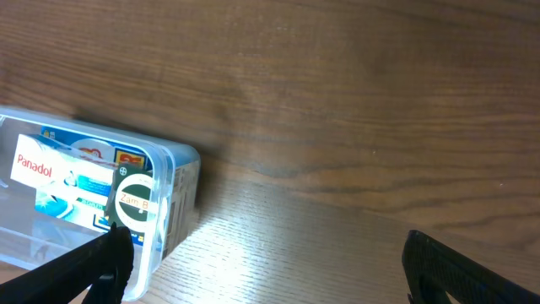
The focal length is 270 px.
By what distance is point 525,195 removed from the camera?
0.249m

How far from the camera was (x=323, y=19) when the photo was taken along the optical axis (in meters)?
0.275

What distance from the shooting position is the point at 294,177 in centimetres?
29.1

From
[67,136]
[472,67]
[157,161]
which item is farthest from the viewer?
[67,136]

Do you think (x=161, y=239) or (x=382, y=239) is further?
(x=382, y=239)

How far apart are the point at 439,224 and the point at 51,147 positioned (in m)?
0.402

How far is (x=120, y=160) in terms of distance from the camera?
0.934ft

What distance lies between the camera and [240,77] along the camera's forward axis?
0.970 feet

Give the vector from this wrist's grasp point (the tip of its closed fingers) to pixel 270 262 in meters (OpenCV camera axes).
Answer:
(0.003, 0.088, 0.207)

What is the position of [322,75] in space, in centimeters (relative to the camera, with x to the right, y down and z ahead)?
(5.6, -7.7, 27.8)

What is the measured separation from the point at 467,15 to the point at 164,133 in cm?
32.7

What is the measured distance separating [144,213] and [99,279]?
18.9 centimetres

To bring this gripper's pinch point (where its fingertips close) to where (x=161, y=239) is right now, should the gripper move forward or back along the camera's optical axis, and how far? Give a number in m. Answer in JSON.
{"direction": "forward", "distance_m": 0.148}

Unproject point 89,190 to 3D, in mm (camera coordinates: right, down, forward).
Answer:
(-182, 40, 278)

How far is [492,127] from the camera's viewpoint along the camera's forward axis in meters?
0.251

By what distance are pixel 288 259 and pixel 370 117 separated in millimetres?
173

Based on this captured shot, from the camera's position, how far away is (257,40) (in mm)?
289

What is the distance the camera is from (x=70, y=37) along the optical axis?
336mm

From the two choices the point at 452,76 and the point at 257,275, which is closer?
the point at 452,76

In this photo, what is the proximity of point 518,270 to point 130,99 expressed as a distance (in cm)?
43.9

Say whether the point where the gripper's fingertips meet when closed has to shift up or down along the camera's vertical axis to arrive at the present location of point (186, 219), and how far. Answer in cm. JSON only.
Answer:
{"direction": "down", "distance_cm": 4.1}

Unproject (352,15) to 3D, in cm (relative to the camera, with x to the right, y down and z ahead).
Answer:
(8.4, -13.4, 26.9)

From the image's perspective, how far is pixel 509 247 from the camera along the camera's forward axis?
0.254 meters

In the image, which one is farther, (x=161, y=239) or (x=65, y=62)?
(x=65, y=62)

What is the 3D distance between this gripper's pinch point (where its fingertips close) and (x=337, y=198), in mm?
202

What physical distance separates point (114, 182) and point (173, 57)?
151mm

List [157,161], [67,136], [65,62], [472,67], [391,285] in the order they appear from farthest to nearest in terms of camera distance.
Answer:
[65,62]
[67,136]
[391,285]
[472,67]
[157,161]
